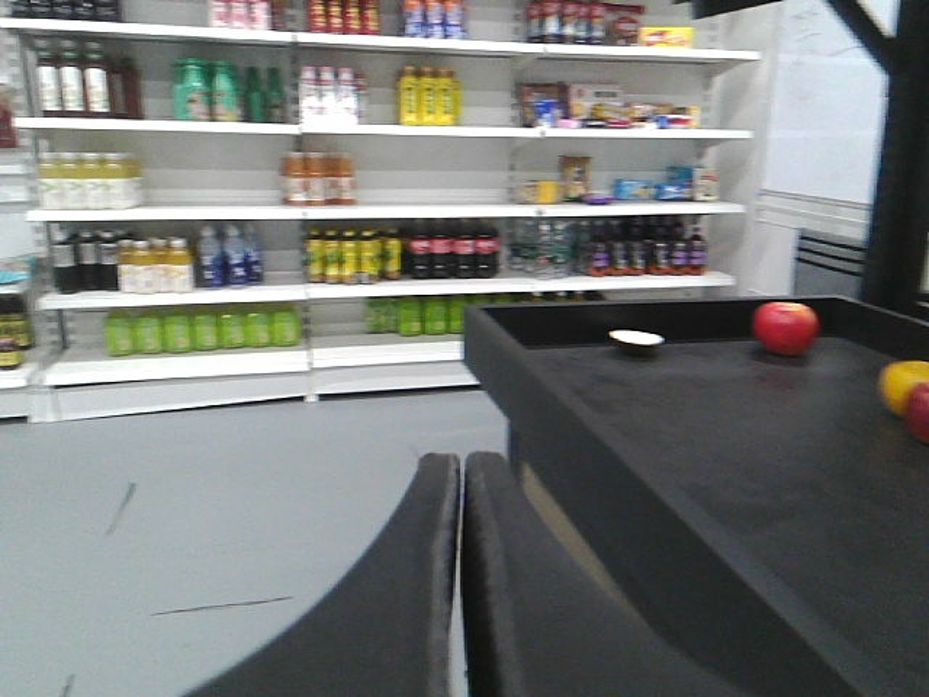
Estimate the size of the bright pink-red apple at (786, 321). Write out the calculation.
Physical span ≈ 8.5 cm
Opposite edges: (786, 302), (786, 355)
Span in pixels = 355 - 302 = 53 px
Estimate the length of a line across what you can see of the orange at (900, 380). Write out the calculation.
Physical span ≈ 6.7 cm
Opposite edges: (885, 402), (916, 360)
Span in pixels = sqrt((916 - 885)^2 + (402 - 360)^2) = 52 px
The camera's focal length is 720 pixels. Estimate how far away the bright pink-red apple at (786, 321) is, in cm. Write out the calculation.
Depth = focal length * physical span / span in pixels = 720 * 8.5 / 53 = 115.5 cm
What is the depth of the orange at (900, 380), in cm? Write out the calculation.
Depth = focal length * physical span / span in pixels = 720 * 6.7 / 52 = 92.8 cm
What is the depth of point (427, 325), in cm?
296.9
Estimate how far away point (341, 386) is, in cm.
270.7
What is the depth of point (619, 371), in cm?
107.1
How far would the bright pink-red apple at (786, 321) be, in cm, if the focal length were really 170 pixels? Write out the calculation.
Depth = focal length * physical span / span in pixels = 170 * 8.5 / 53 = 27.3 cm
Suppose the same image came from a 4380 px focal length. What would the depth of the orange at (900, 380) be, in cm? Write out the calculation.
Depth = focal length * physical span / span in pixels = 4380 * 6.7 / 52 = 564.3 cm
